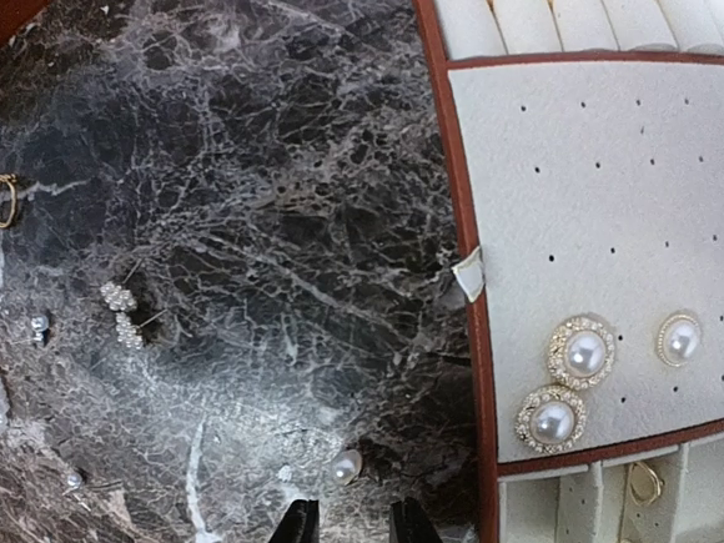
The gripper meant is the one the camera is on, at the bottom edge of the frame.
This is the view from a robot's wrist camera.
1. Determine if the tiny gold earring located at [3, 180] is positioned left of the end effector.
Yes
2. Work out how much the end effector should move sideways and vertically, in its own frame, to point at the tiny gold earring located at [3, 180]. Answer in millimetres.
Left 152 mm, up 75 mm
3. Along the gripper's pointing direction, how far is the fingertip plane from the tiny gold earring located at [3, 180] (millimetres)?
~83 mm
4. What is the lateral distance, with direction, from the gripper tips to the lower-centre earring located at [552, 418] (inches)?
Right 1.6 in
